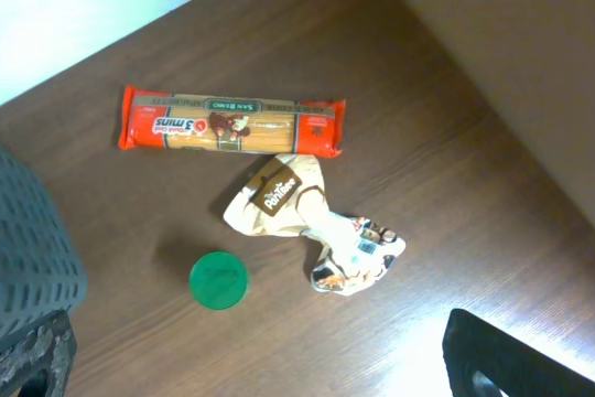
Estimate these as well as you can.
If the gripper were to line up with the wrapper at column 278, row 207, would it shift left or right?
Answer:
right
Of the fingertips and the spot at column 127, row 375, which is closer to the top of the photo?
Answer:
the fingertips
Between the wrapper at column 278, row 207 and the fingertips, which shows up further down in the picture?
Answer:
the fingertips
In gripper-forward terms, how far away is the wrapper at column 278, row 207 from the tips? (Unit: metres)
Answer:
0.355 m
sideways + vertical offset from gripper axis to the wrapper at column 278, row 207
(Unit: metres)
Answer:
right by 0.020 m, down by 0.138 m
